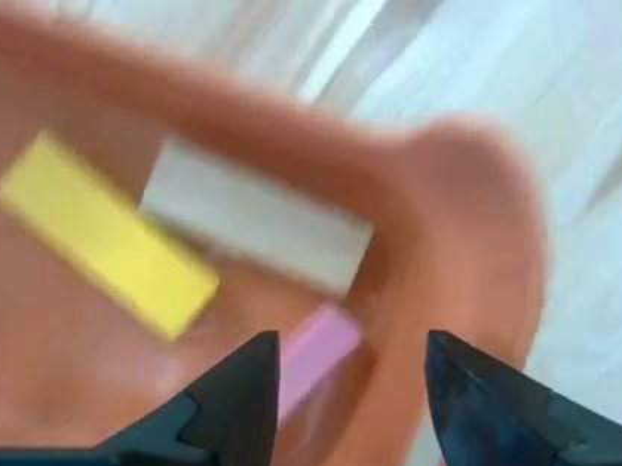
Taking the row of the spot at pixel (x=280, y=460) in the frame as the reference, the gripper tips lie above it.
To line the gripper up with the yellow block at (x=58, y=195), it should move 9.2cm to the left and 2.6cm up.
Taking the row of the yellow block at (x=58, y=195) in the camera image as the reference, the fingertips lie below it.
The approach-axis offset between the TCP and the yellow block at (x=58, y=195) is 5.6cm.
